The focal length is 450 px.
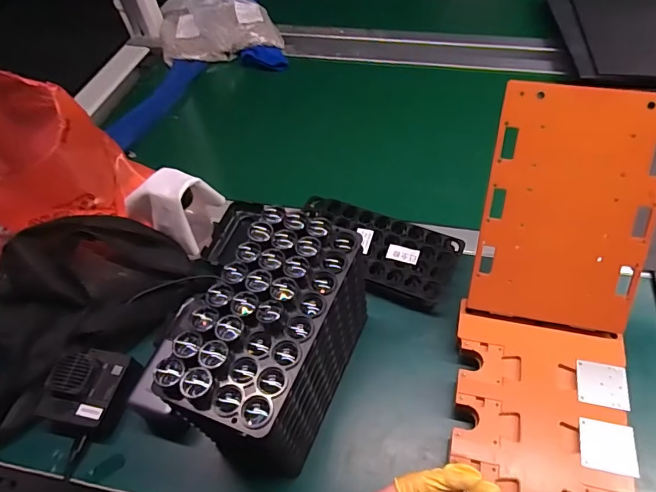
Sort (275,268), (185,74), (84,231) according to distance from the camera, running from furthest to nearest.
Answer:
(185,74) > (84,231) > (275,268)

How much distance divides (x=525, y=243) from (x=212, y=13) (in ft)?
2.417

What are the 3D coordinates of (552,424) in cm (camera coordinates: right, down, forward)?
(21.4, 17.0, 40.4)

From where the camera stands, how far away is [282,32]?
34.99 inches

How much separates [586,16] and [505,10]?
0.266 m

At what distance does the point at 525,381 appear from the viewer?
0.431m

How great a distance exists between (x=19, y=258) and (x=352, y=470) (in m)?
0.415

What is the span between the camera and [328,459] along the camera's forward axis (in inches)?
17.64

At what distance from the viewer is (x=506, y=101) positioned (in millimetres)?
417

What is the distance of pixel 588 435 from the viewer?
39.2 centimetres

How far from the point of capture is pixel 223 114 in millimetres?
990

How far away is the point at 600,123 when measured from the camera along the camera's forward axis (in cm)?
39.9

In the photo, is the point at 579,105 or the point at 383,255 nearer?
the point at 579,105

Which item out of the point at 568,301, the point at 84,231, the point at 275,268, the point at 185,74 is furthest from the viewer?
the point at 185,74

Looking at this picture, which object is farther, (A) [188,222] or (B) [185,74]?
(B) [185,74]

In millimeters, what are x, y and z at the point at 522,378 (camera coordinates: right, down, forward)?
(199, 135, 434)

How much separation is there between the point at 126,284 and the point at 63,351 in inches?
3.78

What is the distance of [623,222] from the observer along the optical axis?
41.3cm

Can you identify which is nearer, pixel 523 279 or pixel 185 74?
pixel 523 279

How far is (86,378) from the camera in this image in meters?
0.476

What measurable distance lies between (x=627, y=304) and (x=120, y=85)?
92.6 centimetres

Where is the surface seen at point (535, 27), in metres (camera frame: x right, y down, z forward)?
(0.500, -0.523, 1.052)

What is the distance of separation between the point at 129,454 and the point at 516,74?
2.728 ft
